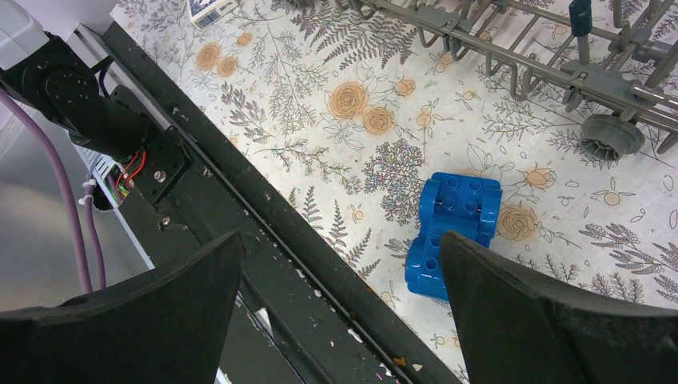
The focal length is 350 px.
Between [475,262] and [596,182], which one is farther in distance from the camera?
[596,182]

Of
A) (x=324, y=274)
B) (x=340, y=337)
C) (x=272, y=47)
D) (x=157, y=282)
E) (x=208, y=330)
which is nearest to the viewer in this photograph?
(x=157, y=282)

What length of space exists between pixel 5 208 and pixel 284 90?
20.05 inches

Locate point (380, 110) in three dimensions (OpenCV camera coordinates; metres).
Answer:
(0.036, -0.080, 0.325)

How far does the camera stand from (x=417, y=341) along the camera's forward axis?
0.271m

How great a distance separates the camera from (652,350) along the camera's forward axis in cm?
4.9

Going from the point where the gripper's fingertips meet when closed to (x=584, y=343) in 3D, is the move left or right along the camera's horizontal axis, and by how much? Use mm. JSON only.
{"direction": "right", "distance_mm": 43}

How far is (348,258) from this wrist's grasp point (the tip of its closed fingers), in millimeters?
157

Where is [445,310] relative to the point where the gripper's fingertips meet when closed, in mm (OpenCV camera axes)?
(80, 69, 114)

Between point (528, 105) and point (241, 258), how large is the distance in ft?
0.828

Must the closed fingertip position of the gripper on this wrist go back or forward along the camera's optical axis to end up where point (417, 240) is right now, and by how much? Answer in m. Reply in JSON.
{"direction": "forward", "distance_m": 0.110}

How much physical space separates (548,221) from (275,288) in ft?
0.771

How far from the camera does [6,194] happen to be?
0.542 metres

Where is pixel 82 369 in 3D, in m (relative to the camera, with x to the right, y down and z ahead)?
(-0.045, 0.030, 0.059)

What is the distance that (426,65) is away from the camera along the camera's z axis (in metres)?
0.318

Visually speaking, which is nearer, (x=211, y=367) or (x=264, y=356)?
(x=211, y=367)

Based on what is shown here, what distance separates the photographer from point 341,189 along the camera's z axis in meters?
0.321

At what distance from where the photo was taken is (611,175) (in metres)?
0.244

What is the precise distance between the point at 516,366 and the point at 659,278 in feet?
0.698

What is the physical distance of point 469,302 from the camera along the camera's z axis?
11.4 cm

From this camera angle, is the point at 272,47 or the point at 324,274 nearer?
the point at 324,274

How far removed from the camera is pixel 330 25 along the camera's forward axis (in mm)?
373

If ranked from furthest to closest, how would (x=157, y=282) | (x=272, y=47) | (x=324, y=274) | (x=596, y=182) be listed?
(x=272, y=47), (x=324, y=274), (x=596, y=182), (x=157, y=282)

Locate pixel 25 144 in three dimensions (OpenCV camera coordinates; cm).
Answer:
(-51.4, -8.4, 55.5)

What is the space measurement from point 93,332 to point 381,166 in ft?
0.880

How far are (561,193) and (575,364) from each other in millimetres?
227

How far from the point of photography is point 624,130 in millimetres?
211
